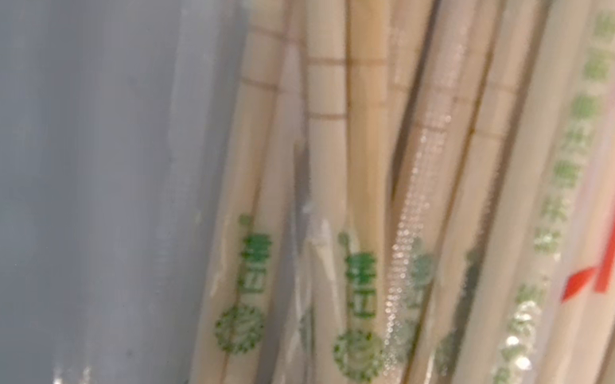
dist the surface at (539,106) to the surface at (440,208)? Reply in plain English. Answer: Taking depth into account, the surface at (539,106) and the surface at (440,208) are 0.020 m apart.
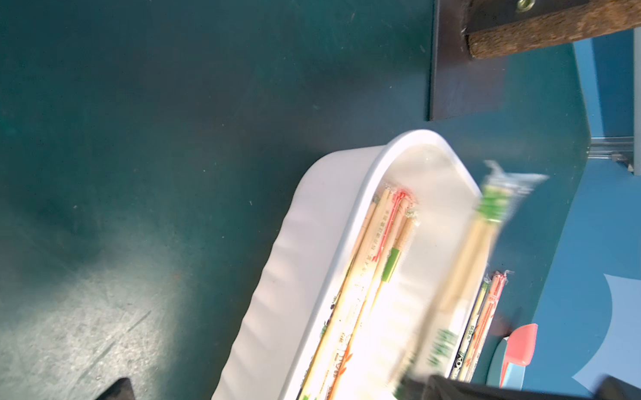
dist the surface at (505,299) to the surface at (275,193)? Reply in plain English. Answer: Taking depth into account, the surface at (505,299) and the surface at (275,193) are 0.493 m apart.
